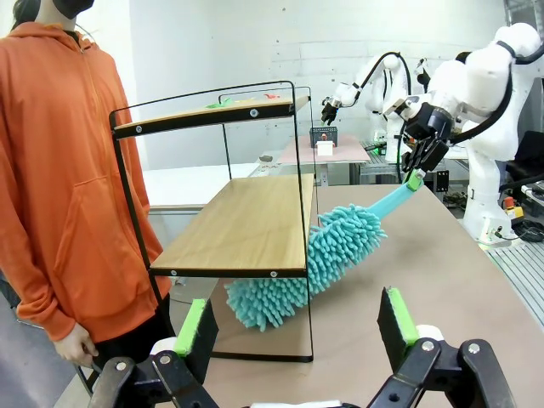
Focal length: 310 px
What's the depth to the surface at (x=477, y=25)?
268.1 cm.
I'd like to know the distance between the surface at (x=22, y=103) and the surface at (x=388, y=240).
81.1 cm.
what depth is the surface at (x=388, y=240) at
69.6 cm.
